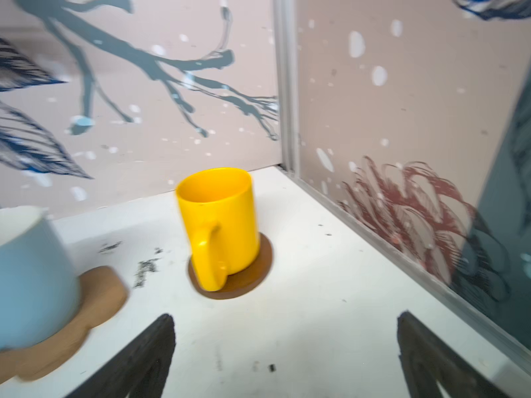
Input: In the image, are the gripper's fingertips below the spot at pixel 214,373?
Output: No
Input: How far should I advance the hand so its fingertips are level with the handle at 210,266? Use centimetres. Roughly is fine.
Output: About 9 centimetres
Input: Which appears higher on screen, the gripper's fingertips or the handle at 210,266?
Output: The handle at 210,266
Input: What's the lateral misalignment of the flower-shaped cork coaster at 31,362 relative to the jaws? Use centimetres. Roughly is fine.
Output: Left: 23 centimetres
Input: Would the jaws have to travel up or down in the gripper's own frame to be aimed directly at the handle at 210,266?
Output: Down
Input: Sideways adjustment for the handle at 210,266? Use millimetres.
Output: Left: 66 millimetres
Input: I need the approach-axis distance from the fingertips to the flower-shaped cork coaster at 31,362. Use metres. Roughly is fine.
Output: About 0.05 metres
